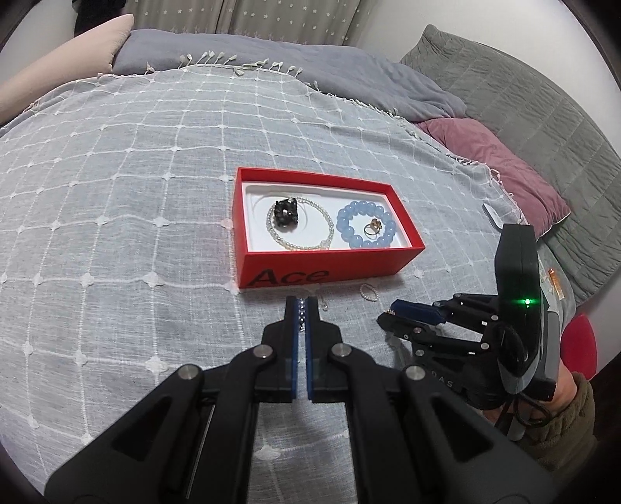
(1) What depth does the camera see the point at (346, 298) at? Answer in a sentence.
Solution: The distance between the lens and the point at (346, 298) is 0.225 m.
(2) Distance between the point at (176, 281) and the point at (346, 298) please
Answer in a sentence.
Solution: Between the point at (176, 281) and the point at (346, 298), the distance is 0.157 m.
(3) Can you tell how far the point at (251, 338) is from the camera? Answer in a sentence.
Solution: Seen from the camera, the point at (251, 338) lies at a depth of 0.174 m.
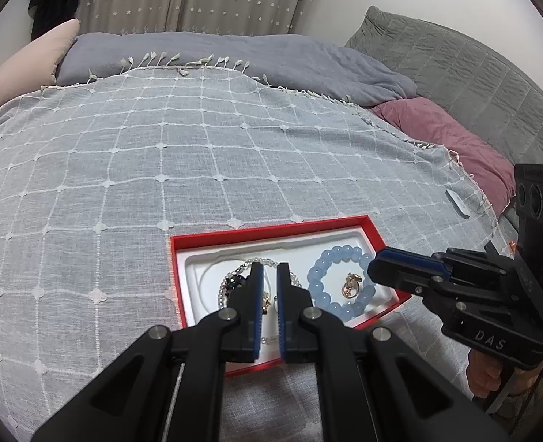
(4) What depth does the camera see the point at (206, 340) at? Answer in a sentence.
Solution: The distance between the lens and the point at (206, 340) is 0.066 m.
(5) Distance between the point at (208, 213) and the point at (211, 187) please
Answer in a sentence.
Solution: Between the point at (208, 213) and the point at (211, 187), the distance is 0.041 m.
(6) Can you tell how far the point at (231, 146) is from the camera? Answer in a sentence.
Solution: Seen from the camera, the point at (231, 146) lies at a depth of 0.318 m.
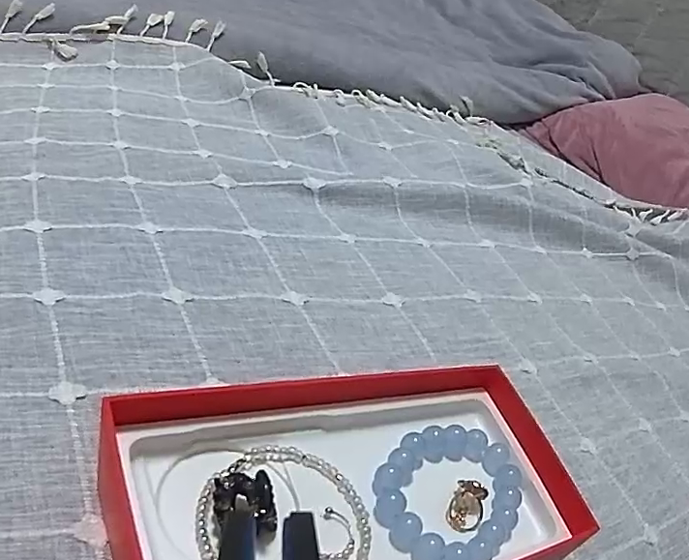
(7) What depth does the camera see the point at (647, 497) at? Answer in a sentence.
Solution: The distance between the lens and the point at (647, 497) is 0.321 m.
(8) Distance between the point at (57, 529) and the point at (257, 301) please
Answer in a sentence.
Solution: Between the point at (57, 529) and the point at (257, 301), the distance is 0.183 m.
(9) Can you tell how far the point at (461, 221) is from the camera? Answer in a sentence.
Solution: Seen from the camera, the point at (461, 221) lies at a depth of 0.528 m.
